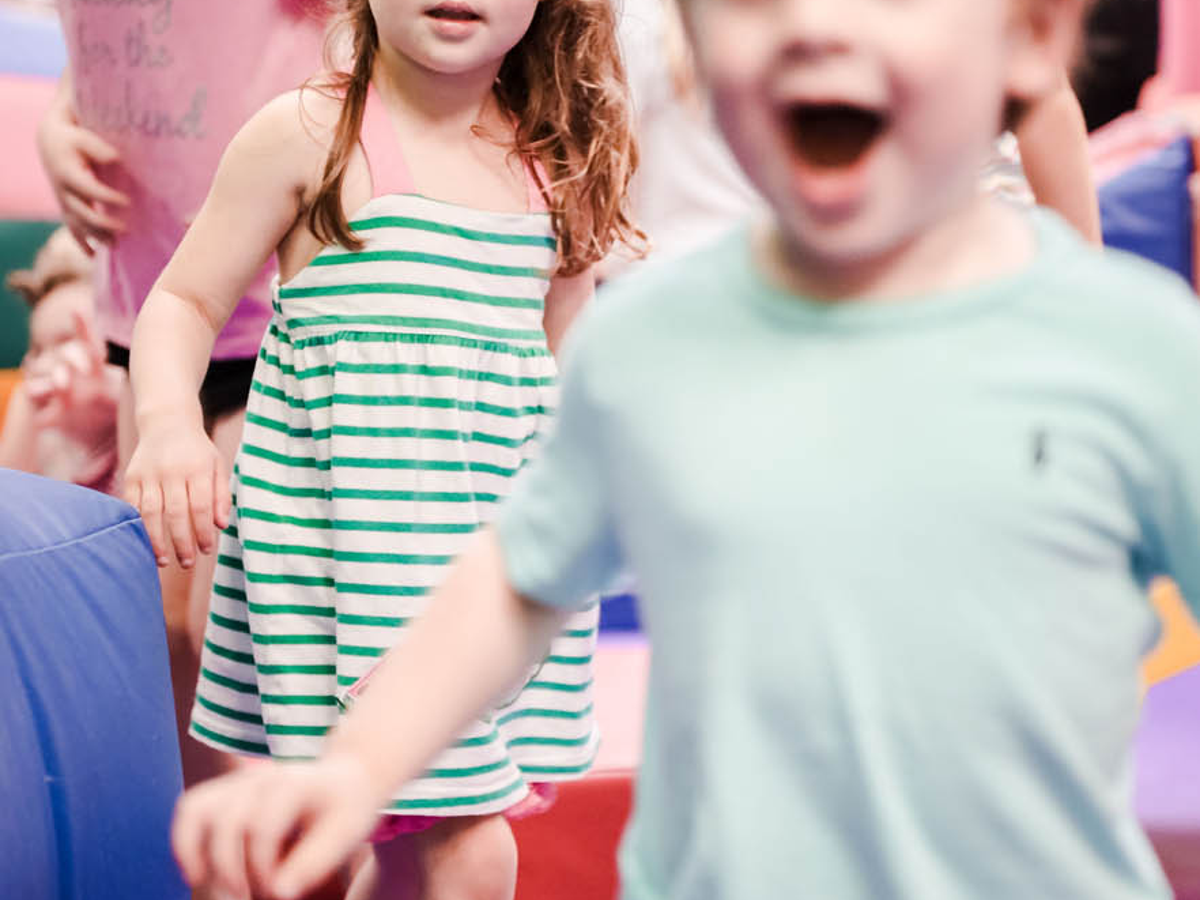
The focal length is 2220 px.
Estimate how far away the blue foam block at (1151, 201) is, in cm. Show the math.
Endpoints: (1186, 136), (1188, 283)
Actual size ≈ 17.9 cm
Size in pixels = √((1188 − 1186)² + (283 − 136)²) = 147 px
Depth = focal length × actual size / size in pixels = 2220 × 17.9 / 147 = 270.3 cm
